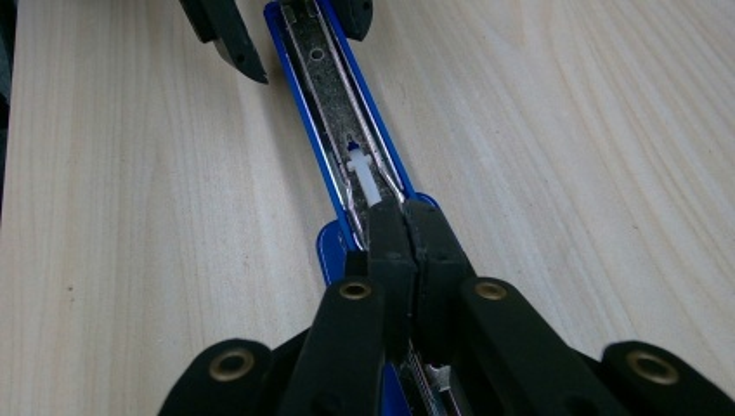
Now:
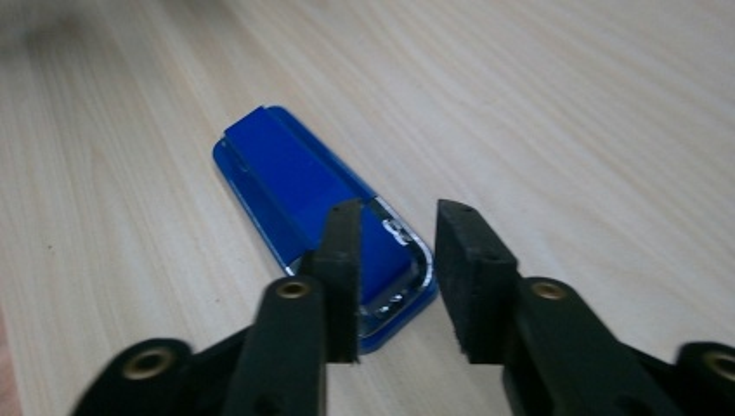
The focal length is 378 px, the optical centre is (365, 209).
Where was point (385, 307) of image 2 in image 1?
out of view
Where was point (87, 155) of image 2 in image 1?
[148, 164]
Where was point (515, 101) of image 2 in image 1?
out of view
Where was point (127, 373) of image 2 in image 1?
on the gripper
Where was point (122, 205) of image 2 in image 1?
[175, 260]
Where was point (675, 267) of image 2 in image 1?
out of view
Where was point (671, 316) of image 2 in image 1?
out of view
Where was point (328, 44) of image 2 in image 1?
[510, 105]
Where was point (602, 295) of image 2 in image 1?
out of view
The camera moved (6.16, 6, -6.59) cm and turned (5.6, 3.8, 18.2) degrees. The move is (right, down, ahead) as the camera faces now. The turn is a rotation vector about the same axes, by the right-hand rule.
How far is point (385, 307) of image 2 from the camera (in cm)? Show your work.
Match in image 1: out of view, so can't triangulate
Estimated depth: about 15.5 cm
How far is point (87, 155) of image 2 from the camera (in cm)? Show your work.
Match in image 1: (148, 164)
Lens distortion: small
Corrected for the turn = (148, 164) rotated by (-5.6, -3.8, -18.2) degrees = (116, 276)
Disparity in y = 276 - 155 = 121 px
Pixels from centre = 276 - 209 = 67 px
Depth = (focal length * move down - pixels from centre * move ahead) / disparity = (378 * 6 - 67 * (-6.59)) / 121 = (2268 - (-441.53)) / 121 = 2709.53 / 121 = 22.4 cm
